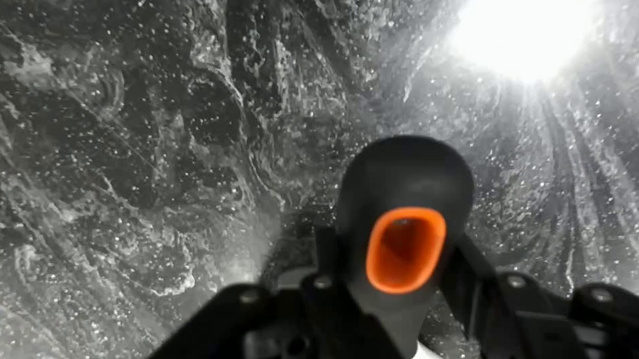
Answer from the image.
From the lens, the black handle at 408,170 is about 137 mm away.
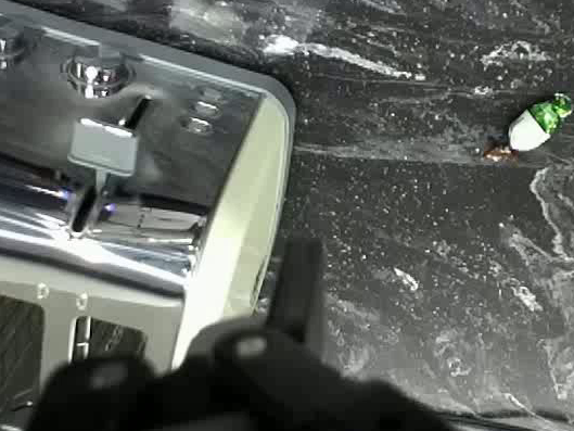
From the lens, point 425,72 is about 481 mm away.
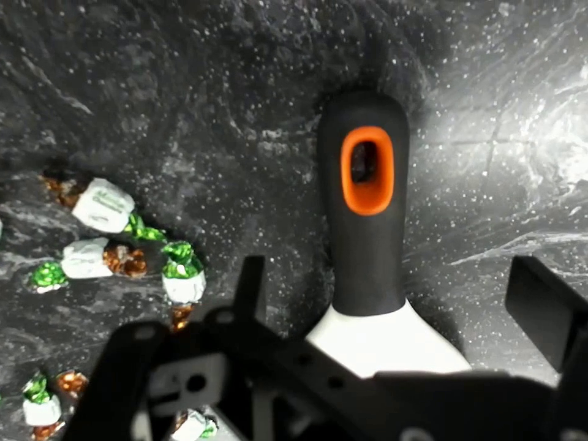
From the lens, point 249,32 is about 171 mm away.
